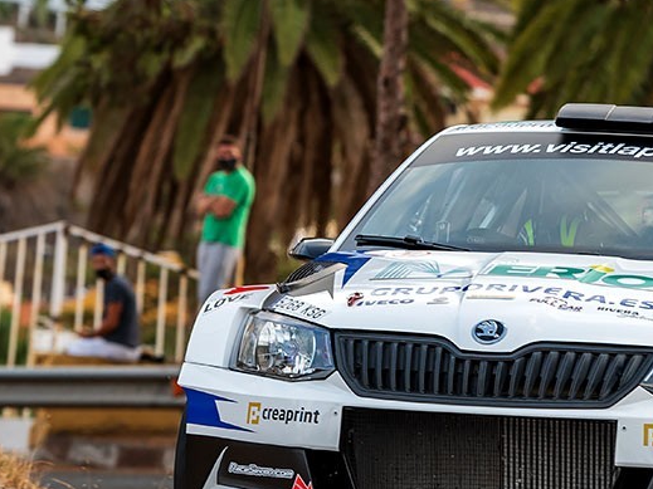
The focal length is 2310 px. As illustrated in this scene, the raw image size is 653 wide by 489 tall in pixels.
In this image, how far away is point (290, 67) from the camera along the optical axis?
3244cm

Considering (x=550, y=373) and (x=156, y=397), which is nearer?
(x=550, y=373)

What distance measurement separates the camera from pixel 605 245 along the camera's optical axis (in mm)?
7541

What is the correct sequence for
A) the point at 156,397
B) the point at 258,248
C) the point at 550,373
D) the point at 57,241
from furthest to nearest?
the point at 258,248 > the point at 57,241 > the point at 156,397 > the point at 550,373

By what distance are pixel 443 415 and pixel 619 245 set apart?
1.32 metres

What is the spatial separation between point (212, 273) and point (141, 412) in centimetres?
188

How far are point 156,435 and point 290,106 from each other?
16.2 metres

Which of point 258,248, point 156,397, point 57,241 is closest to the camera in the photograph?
point 156,397

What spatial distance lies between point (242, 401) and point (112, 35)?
1526 centimetres

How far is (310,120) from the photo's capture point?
33.1m

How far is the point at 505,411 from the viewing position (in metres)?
6.39

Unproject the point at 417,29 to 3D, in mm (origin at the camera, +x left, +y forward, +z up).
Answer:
(-1347, 34349, 3197)

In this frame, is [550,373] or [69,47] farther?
[69,47]

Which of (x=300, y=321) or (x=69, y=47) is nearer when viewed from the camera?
(x=300, y=321)

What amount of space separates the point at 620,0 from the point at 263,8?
349cm

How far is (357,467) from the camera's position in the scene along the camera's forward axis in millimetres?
6593

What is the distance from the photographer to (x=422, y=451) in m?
6.52

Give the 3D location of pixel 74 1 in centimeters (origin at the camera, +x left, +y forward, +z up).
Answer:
(272, 2523, 263)

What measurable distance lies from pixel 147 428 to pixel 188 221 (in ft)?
63.4

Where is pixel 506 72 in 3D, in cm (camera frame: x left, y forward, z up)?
(-246, 3151, 236)

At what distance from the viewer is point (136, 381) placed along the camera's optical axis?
1611 centimetres

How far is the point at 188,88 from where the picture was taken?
3271cm

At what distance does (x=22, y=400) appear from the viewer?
15827mm
